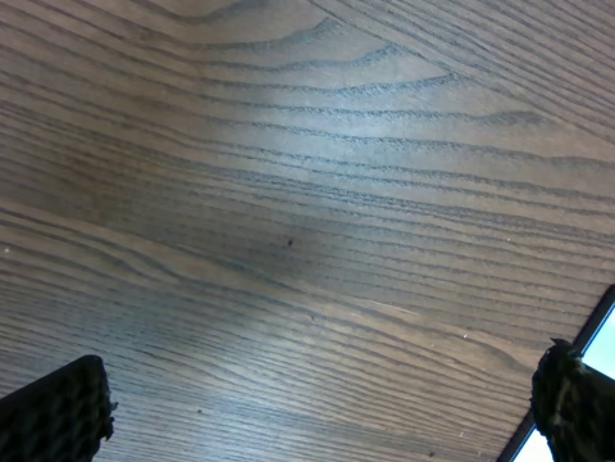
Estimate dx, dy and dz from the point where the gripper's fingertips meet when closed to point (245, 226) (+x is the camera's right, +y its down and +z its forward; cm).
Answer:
(-3.0, -3.6, 10.4)

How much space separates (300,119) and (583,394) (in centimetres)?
15.3

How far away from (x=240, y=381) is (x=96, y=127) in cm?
14.0

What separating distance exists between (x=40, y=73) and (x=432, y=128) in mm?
176

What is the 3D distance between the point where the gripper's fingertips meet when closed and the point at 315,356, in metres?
0.13

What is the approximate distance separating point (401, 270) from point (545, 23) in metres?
0.14

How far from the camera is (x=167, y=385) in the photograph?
21.1 cm

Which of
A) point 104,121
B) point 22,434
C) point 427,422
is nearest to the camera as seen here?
point 22,434

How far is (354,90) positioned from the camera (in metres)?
0.19

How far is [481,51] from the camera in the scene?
7.83 inches

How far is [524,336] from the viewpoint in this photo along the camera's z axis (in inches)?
9.36

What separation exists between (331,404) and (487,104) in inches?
6.98

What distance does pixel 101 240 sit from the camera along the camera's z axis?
19.1cm

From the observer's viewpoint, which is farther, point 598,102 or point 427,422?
point 427,422

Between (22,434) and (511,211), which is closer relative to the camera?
(22,434)

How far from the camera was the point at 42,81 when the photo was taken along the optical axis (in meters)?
0.17

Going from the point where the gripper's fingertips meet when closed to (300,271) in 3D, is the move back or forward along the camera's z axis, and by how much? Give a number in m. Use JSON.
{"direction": "forward", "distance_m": 0.113}

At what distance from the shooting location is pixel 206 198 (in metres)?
0.19

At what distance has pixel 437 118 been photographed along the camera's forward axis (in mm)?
203

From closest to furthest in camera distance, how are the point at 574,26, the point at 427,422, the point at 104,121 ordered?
the point at 104,121 < the point at 574,26 < the point at 427,422

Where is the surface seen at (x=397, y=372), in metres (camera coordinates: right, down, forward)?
(0.050, 0.079, 0.230)

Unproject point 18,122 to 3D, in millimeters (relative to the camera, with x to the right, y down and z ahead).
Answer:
(-122, -46, 176)

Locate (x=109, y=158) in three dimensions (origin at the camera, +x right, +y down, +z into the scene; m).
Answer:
(-0.087, -0.032, 0.184)

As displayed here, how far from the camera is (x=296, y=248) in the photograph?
206mm

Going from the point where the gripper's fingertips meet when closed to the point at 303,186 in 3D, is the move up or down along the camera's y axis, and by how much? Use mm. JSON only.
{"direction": "up", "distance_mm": 55}
